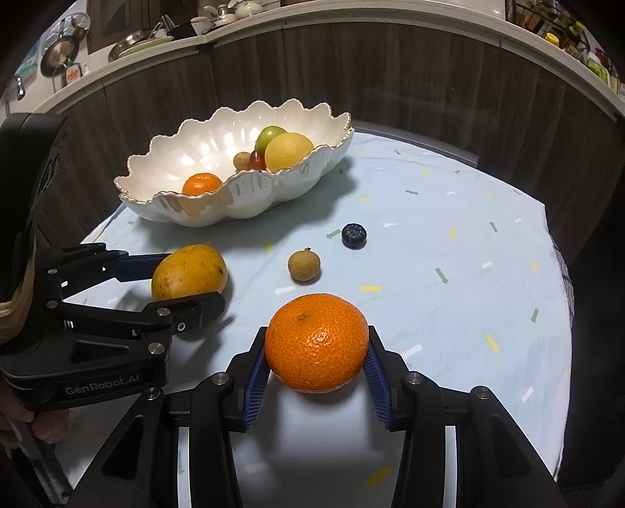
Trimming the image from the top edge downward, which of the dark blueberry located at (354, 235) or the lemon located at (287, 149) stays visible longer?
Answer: The dark blueberry.
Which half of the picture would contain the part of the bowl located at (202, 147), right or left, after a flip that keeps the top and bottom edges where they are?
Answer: Right.
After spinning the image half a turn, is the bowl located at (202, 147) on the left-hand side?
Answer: No.
